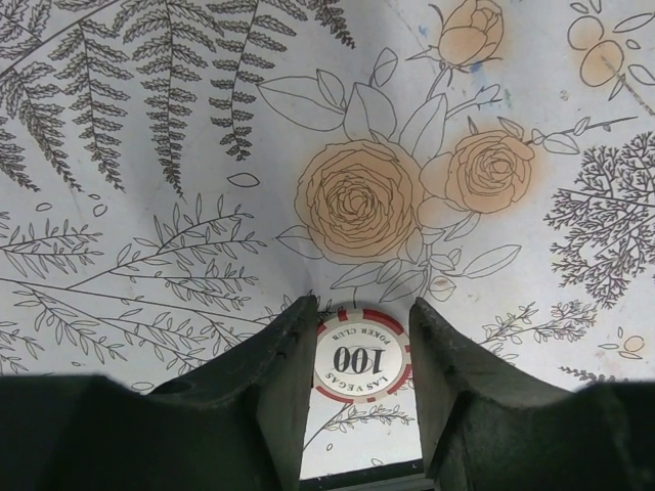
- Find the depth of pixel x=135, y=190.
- roughly 14.0 cm
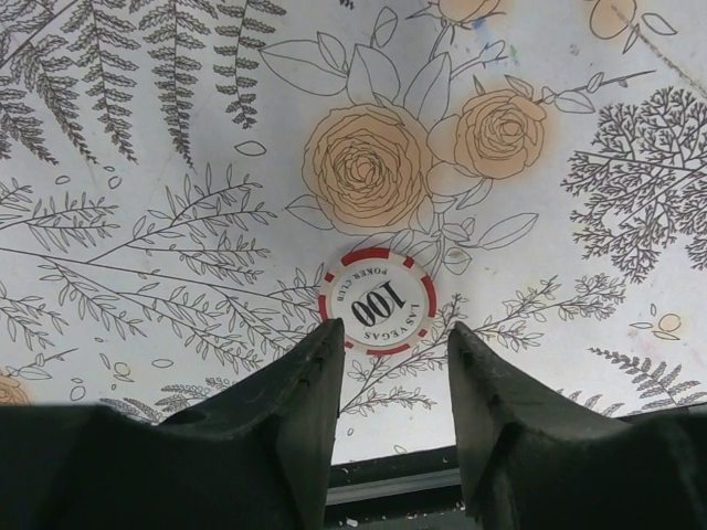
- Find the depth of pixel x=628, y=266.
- roughly 14.9 cm
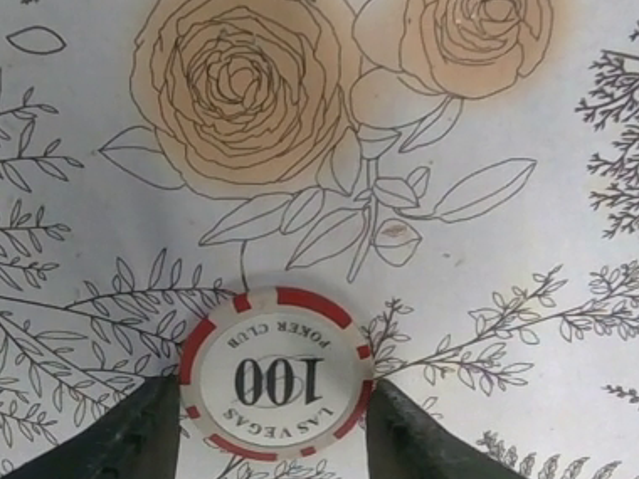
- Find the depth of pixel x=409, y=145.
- roughly 13.6 cm
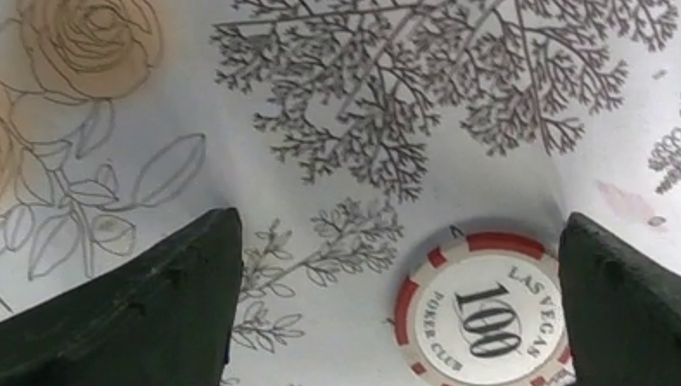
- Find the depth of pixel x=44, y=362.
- roughly 7.8 cm
